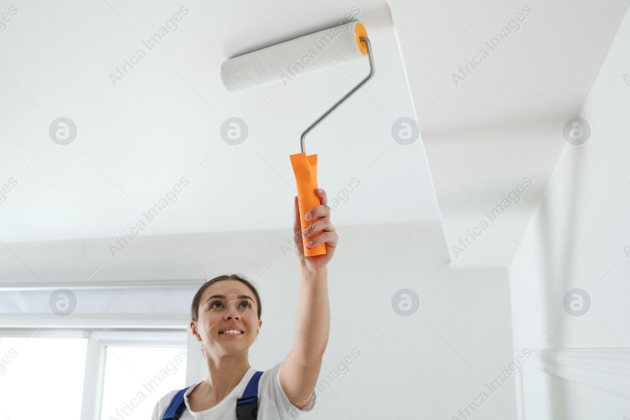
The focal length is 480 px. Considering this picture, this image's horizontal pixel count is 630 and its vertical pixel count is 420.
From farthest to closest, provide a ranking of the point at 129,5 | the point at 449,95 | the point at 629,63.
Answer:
1. the point at 129,5
2. the point at 449,95
3. the point at 629,63

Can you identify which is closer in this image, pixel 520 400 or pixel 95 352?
pixel 520 400

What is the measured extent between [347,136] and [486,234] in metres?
0.54

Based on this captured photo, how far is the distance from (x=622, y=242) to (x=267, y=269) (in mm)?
1893

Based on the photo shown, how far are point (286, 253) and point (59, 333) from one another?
143 centimetres

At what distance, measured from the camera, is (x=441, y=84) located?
0.74 metres

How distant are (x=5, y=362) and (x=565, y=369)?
3.11 m

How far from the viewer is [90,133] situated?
1497 millimetres

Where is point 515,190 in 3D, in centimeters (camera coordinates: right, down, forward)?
(48, -5, 113)

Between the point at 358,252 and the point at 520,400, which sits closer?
the point at 520,400

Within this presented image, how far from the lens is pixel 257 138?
148 cm

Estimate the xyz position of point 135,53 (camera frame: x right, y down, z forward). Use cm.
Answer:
(-42, -37, 113)

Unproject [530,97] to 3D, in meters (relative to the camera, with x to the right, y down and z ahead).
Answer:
(0.34, -0.18, 0.75)

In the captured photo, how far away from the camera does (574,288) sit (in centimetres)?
87

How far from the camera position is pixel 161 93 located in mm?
1272

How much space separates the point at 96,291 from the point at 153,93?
5.34ft

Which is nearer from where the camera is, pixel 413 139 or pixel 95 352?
pixel 413 139

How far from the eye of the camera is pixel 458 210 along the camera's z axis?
49.8 inches

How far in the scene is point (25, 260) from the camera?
2726mm

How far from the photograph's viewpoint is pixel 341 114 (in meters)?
1.34

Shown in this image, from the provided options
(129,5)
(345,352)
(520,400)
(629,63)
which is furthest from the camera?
(345,352)

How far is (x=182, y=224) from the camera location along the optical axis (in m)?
2.37

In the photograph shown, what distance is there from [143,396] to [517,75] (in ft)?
8.46
